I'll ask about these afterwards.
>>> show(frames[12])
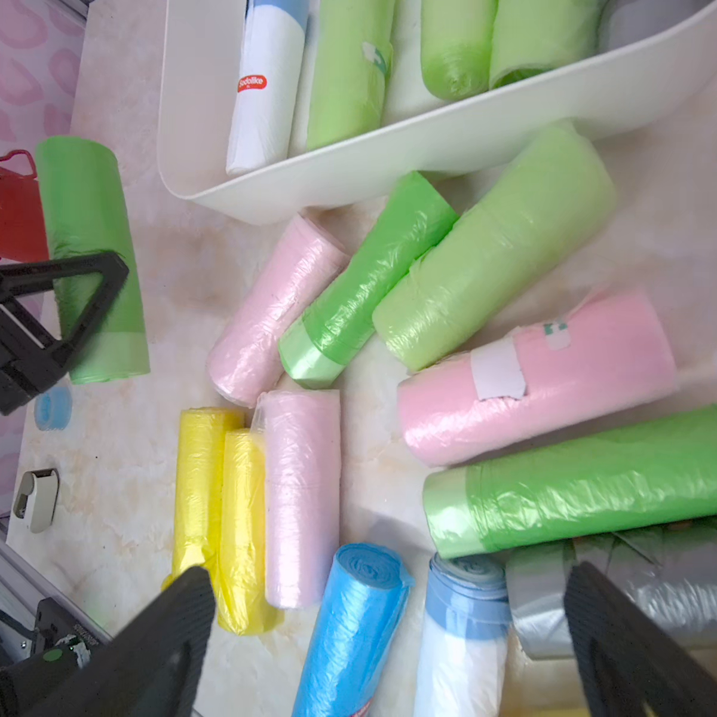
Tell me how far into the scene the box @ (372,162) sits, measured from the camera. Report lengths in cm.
23.4 centimetres
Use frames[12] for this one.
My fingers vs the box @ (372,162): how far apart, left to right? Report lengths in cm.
0.7 centimetres left
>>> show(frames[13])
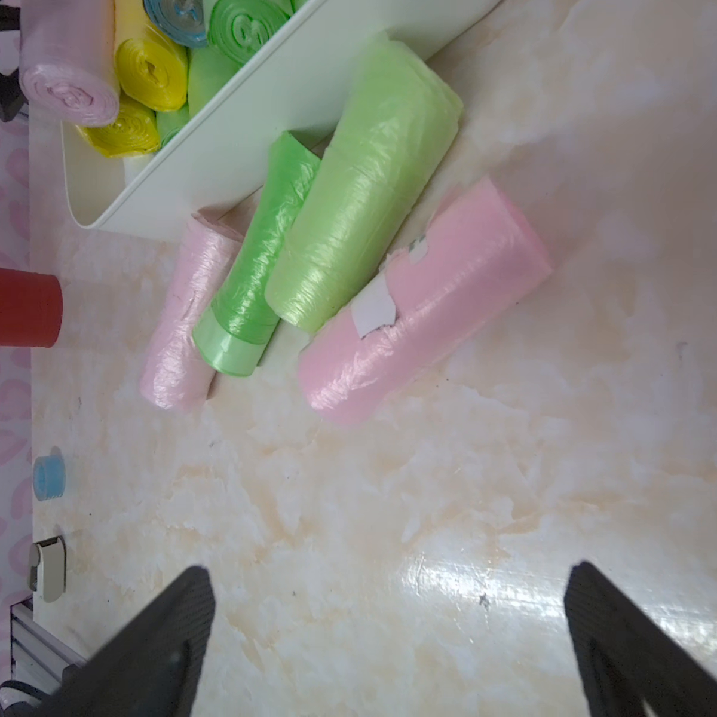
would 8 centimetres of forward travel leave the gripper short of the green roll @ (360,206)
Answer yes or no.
yes
